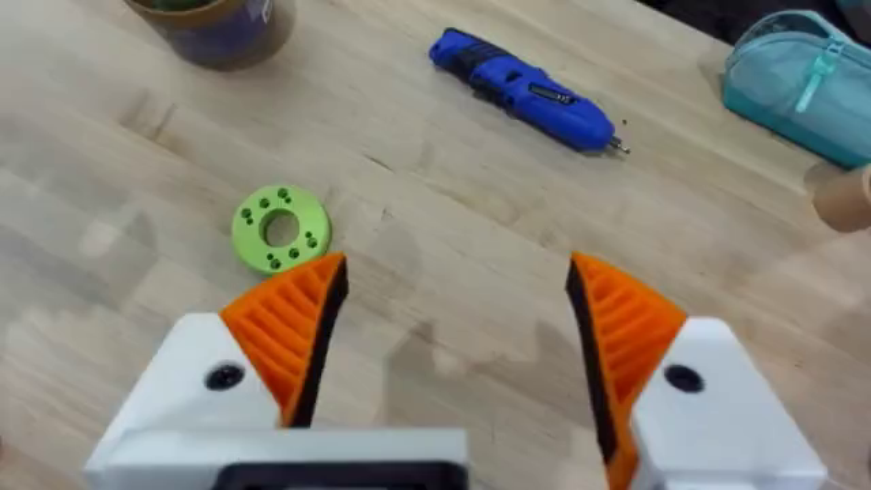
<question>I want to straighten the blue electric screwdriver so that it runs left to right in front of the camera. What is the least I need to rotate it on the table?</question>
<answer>35 deg</answer>
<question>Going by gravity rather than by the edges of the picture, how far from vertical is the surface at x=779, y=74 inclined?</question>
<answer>12 deg</answer>
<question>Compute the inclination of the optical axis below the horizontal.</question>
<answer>77 deg</answer>
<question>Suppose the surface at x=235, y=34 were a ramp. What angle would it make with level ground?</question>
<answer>87 deg</answer>
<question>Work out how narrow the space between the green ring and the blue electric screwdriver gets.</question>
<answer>0.189 meters</answer>
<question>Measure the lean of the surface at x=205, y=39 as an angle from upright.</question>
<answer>4 deg</answer>
